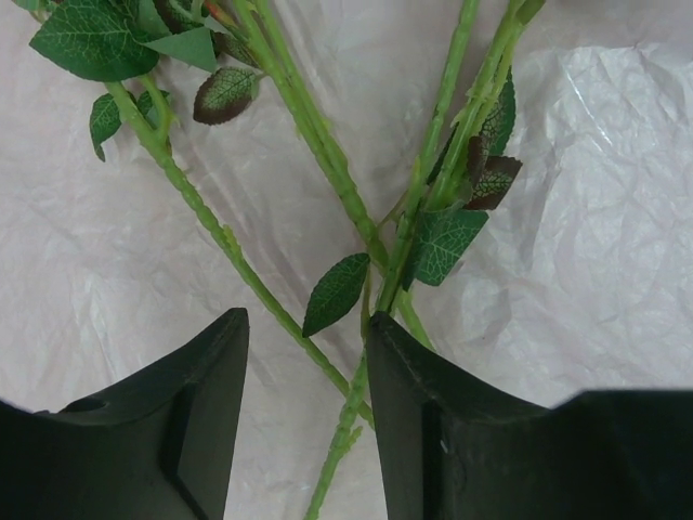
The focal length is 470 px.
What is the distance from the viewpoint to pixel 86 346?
0.653 ft

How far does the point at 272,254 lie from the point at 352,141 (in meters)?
0.053

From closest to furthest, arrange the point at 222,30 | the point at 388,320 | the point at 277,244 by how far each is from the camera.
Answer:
the point at 388,320 → the point at 222,30 → the point at 277,244

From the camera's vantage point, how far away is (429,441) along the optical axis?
66mm

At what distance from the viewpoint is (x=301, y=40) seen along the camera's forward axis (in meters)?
0.171

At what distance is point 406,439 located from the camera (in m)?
0.081

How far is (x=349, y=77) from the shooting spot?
0.170 m

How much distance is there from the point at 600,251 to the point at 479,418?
12.1cm

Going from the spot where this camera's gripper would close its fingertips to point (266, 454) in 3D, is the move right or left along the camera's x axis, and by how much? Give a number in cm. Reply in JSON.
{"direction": "left", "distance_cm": 2.0}

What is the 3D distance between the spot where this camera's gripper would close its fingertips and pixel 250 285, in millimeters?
32

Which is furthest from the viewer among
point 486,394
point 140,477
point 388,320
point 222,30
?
point 222,30

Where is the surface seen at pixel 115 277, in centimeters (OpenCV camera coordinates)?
(-9.9, 0.8, 19.3)

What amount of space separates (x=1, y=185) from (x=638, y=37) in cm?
24.9

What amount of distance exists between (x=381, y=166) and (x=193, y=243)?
82 millimetres

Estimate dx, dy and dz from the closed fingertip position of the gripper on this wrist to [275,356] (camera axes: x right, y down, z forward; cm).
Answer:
(-1.5, 2.0, 4.0)

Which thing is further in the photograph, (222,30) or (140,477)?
(222,30)

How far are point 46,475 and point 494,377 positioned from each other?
159 mm

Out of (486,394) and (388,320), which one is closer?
(486,394)

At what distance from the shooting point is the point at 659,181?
15.6cm

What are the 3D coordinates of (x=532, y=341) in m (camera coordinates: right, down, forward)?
(0.066, 0.029, 0.171)

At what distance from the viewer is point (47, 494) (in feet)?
0.131

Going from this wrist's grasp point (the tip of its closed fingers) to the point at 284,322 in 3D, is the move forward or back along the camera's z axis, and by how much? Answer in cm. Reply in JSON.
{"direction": "forward", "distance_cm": 2.5}

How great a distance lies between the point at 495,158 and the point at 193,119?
11.5 centimetres

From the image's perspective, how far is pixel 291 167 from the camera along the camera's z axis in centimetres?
17.9

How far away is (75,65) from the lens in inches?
6.06

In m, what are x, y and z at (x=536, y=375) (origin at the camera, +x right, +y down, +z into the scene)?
(0.068, 0.041, 0.172)

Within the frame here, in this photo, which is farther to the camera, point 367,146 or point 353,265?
point 367,146
